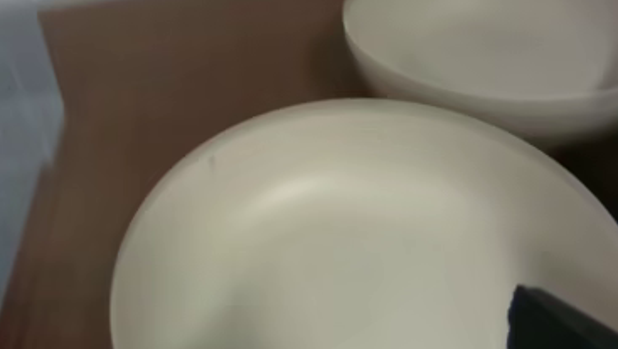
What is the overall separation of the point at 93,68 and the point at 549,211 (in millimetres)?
356

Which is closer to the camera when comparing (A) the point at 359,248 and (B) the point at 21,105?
(A) the point at 359,248

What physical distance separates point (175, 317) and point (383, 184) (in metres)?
0.13

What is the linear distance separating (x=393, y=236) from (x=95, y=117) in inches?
9.27

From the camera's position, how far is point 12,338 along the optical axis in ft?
0.86

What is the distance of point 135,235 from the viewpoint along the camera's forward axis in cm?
24.9

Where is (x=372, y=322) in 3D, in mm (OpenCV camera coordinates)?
(27, 67, 264)

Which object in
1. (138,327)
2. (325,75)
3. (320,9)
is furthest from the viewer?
(320,9)

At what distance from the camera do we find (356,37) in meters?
0.38

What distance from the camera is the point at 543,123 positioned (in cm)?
30.8

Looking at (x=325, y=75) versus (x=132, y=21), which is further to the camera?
(x=132, y=21)

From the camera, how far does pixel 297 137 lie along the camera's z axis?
0.30 m

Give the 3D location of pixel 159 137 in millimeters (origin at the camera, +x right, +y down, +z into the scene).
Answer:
(-104, -25, 369)

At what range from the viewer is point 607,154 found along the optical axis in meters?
0.34

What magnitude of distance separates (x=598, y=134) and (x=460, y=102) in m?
0.08

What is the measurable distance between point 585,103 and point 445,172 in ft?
0.25

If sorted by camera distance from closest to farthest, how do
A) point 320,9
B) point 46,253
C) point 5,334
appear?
1. point 5,334
2. point 46,253
3. point 320,9

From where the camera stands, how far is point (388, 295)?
0.899ft

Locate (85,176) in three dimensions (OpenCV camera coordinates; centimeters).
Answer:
(-14.8, 0.2, 34.6)

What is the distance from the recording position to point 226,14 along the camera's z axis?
0.49m

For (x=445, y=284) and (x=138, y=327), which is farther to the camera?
(x=445, y=284)

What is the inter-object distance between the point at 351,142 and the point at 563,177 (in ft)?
0.33

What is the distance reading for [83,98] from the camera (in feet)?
1.34
